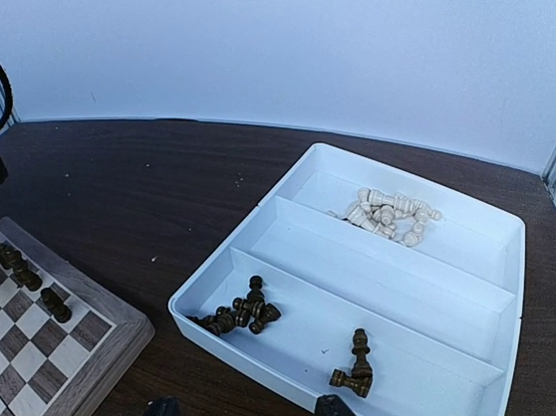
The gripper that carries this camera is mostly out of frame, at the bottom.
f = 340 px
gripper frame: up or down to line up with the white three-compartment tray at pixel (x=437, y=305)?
Down

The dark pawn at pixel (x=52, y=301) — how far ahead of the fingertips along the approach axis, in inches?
5.6 inches

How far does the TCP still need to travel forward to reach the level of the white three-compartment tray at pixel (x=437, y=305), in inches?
6.4 inches

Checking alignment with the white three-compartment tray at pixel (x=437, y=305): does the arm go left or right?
Right

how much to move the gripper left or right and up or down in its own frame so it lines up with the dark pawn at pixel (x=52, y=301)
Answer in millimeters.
Left: 161 millimeters; down: 65 millimeters

